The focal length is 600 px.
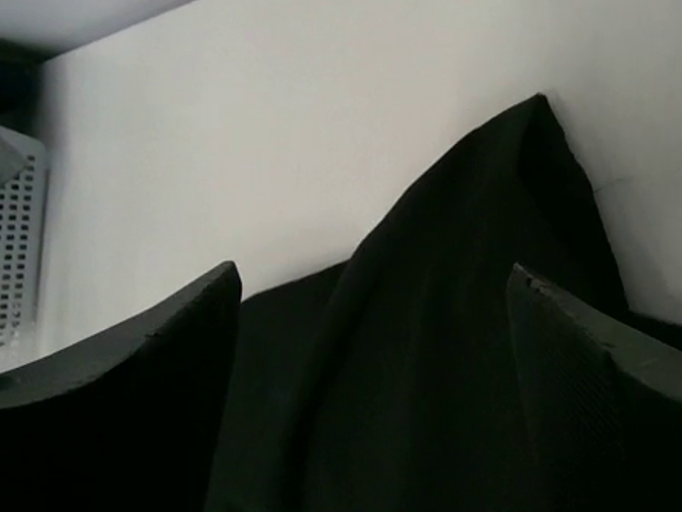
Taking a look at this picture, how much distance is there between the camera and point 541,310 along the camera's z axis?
11.9 cm

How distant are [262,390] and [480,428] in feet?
0.460

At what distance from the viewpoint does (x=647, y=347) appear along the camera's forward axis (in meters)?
0.089

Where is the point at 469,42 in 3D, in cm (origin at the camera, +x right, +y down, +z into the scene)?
(5.9, -9.9, 26.3)

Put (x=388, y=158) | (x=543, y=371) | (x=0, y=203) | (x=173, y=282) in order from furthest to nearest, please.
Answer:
(x=0, y=203), (x=173, y=282), (x=388, y=158), (x=543, y=371)

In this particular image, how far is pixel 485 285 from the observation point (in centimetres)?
22.9

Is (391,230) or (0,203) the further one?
(0,203)

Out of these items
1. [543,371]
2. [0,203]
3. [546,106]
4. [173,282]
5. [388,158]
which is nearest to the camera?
[543,371]

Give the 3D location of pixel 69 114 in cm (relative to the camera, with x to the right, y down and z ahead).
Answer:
(-28.7, -15.0, 62.1)

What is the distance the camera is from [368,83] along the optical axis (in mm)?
310

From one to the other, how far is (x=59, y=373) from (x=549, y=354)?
0.085m

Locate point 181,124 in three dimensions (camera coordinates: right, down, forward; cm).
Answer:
(-12.6, -10.3, 45.9)

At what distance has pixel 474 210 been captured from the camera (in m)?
0.235

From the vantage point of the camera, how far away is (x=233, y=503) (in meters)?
0.329

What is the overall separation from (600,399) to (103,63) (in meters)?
0.593

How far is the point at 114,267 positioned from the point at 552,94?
427mm

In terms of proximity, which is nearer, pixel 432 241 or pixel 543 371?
pixel 543 371

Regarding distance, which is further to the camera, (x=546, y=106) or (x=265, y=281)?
(x=265, y=281)

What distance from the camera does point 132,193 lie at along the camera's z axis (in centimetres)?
51.7

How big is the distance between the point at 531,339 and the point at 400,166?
17.7 centimetres

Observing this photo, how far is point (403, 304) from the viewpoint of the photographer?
256 mm

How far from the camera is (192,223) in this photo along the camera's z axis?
0.438 m

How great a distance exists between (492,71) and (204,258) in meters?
0.250
